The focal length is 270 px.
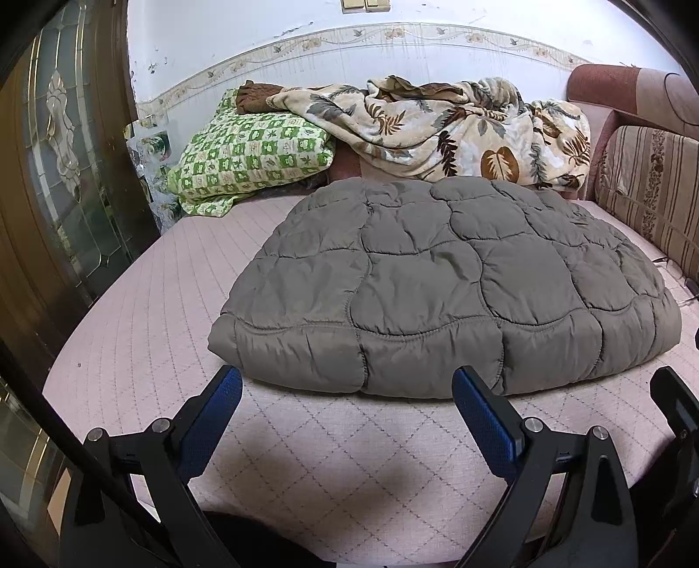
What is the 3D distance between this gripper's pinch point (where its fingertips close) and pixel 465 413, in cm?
6.2

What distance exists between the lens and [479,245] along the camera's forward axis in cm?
21.8

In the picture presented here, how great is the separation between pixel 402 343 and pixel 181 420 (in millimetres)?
136

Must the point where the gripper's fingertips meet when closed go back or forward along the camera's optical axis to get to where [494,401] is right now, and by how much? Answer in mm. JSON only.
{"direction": "back", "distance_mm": 51}

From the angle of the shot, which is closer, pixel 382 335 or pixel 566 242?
pixel 382 335

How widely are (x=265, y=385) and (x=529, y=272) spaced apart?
0.26 m

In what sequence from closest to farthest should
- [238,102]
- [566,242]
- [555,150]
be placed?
1. [566,242]
2. [555,150]
3. [238,102]

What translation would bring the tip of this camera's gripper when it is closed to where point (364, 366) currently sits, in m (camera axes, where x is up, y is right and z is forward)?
(-0.015, 0.012, 0.047)

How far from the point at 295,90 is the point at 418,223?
0.63 metres

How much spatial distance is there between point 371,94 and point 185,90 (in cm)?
81.2

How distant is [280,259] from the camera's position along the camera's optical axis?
0.882 ft

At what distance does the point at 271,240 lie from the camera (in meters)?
0.31

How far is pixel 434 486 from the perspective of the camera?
0.15 meters

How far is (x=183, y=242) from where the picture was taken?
0.59 meters

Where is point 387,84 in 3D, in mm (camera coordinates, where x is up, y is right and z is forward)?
(660, 126, 662)

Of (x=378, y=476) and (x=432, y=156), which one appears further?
(x=432, y=156)

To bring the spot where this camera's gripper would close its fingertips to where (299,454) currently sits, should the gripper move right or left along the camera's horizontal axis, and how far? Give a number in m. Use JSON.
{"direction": "left", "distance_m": 0.038}

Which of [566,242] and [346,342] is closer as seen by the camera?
[346,342]

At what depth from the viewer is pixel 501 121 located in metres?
0.60

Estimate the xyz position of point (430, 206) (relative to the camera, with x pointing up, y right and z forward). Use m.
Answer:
(0.099, 0.095, 0.290)

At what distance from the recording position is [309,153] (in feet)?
1.90

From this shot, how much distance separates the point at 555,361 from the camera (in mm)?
151

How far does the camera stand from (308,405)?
0.22 meters

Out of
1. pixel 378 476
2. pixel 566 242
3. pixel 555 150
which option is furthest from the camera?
pixel 555 150

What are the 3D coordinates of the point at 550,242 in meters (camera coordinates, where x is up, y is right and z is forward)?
(0.050, 0.203, 0.211)

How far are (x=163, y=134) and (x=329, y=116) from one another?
0.74 m

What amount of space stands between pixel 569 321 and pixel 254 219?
649 mm
